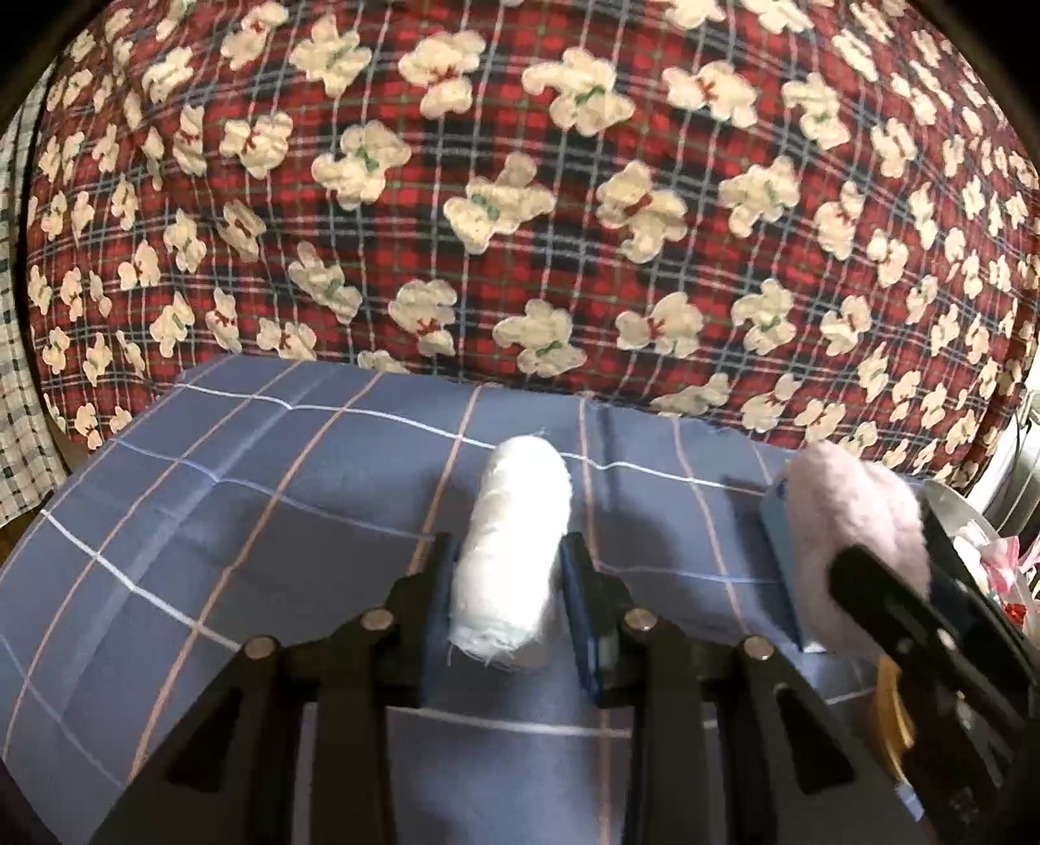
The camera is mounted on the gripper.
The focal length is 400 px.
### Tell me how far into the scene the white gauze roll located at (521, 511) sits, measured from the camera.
117 millimeters

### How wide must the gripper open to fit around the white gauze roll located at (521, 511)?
26 millimeters

